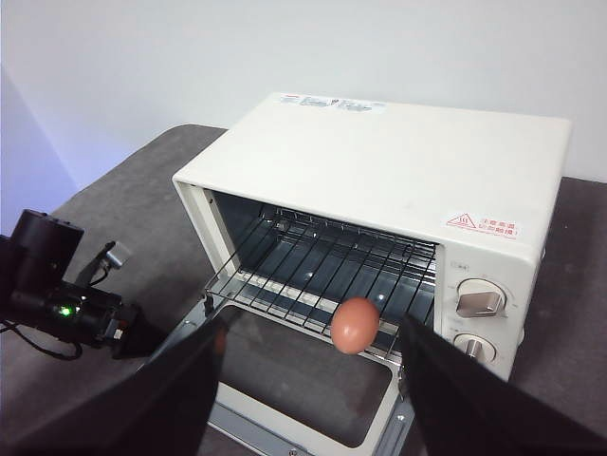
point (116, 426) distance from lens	7.0 cm.
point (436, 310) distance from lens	38.9 cm.
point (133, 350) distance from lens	51.9 cm.
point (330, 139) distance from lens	47.3 cm.
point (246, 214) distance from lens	55.6 cm.
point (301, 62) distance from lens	76.7 cm.
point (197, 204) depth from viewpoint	48.0 cm.
